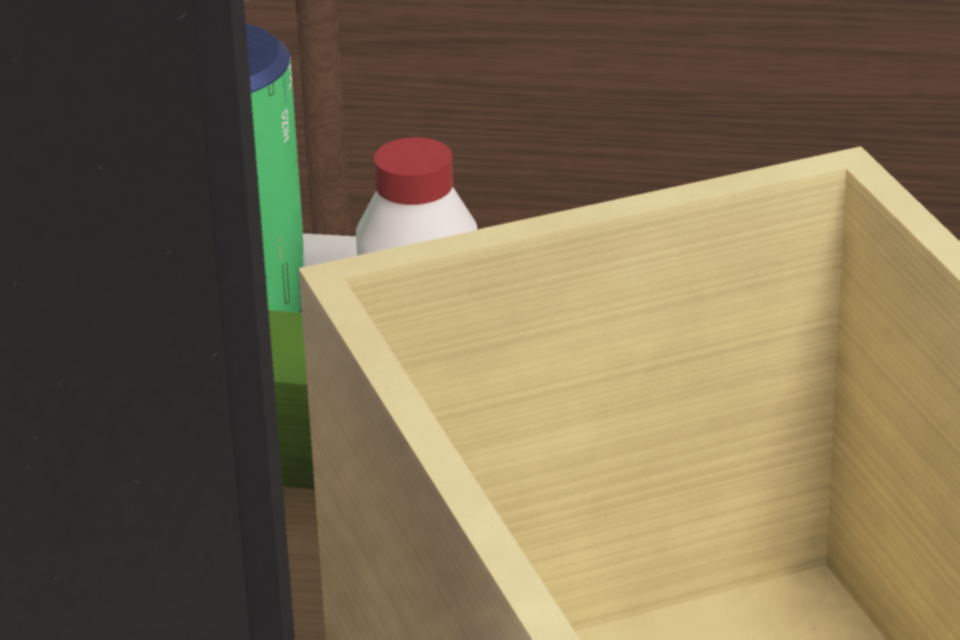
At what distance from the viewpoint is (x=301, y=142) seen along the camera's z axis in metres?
2.587

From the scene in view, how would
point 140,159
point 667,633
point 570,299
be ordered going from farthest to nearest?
point 667,633 > point 570,299 > point 140,159

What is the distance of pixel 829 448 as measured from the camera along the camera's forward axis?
3.254 ft

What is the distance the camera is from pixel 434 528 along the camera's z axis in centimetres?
79.6

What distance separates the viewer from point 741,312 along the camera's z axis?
0.946 m

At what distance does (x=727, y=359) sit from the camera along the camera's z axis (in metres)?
0.954

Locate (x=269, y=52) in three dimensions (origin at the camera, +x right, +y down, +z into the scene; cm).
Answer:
(-8.5, -10.8, 112.2)

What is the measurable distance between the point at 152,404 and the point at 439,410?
0.781 feet

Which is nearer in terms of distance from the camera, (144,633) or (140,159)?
(140,159)

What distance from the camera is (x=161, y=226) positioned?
66.2 centimetres

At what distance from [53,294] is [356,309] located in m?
0.194

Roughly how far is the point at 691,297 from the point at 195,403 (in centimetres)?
28.6

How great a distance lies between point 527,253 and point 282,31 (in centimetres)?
191.2

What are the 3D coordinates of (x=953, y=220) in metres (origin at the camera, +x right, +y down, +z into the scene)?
(0.415, -0.087, 2.436)

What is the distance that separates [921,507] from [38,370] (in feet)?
1.158

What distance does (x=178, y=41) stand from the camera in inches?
24.91

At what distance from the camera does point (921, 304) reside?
0.898 m

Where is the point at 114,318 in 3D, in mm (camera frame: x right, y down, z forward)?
(-90, 0, 681)

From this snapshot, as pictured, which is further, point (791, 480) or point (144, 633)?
point (791, 480)

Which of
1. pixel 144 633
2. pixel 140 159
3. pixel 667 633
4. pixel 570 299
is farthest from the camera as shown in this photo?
pixel 667 633

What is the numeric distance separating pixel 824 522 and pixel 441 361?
0.180 meters

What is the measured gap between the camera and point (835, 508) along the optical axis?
3.284 ft

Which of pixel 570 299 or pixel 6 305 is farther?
pixel 570 299
